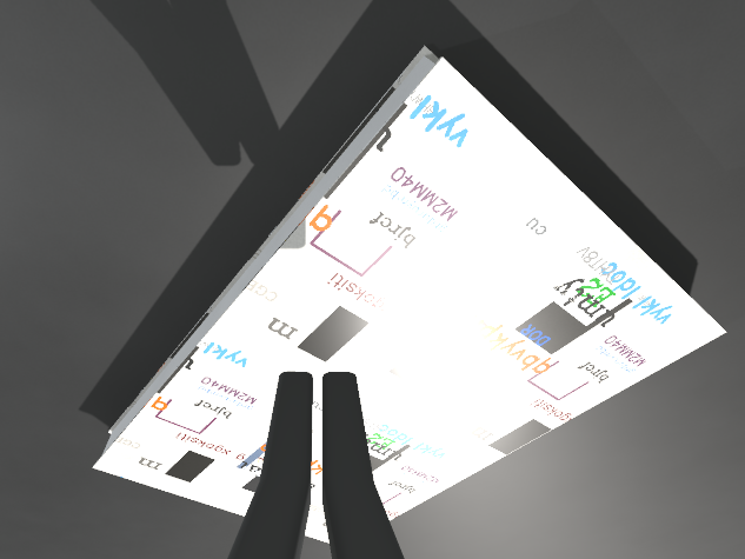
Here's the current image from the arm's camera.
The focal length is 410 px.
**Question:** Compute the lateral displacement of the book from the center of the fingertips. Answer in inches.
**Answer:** For the book: 1.4 inches to the right.

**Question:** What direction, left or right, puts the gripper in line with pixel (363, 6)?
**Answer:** Right, judging by the image.

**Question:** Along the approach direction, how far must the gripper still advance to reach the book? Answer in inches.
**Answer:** Estimated 1.3 inches.

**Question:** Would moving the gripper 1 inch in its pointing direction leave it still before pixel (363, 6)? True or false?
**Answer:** True

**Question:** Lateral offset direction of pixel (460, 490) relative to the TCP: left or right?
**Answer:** Right, that's it.

